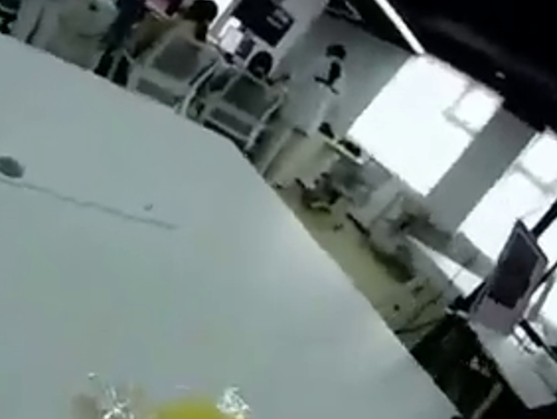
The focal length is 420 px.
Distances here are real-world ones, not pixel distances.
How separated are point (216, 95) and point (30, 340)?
120.98 inches

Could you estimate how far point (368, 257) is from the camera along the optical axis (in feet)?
15.231

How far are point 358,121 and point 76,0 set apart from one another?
14.142 ft

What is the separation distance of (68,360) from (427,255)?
2.145 meters

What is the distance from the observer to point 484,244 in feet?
14.634

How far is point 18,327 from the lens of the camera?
26.8cm

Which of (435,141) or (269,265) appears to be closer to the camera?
(269,265)

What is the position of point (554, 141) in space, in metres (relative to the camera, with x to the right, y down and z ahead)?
(3.298, -0.913, 4.239)

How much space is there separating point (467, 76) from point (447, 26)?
0.949 meters

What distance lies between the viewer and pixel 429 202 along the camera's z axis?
498.5 centimetres

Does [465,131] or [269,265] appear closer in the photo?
[269,265]

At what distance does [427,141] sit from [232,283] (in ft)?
16.994

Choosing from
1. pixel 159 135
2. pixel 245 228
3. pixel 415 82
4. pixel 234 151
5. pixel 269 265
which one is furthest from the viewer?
pixel 415 82

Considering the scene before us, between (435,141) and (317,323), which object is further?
(435,141)

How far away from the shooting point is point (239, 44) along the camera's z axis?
12.105 feet

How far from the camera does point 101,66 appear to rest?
310.0cm

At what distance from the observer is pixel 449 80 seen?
5.265m

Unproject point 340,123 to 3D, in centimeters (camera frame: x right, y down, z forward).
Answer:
(88.6, -125.8, 596.1)

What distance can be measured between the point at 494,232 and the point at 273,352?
15.431 feet

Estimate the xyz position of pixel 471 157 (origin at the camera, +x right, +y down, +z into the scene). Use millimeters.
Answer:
(2394, -700, 4841)

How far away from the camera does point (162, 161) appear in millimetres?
765

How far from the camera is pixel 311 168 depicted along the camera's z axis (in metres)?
4.981

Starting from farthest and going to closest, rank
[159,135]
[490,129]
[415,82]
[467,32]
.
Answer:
[415,82], [490,129], [467,32], [159,135]
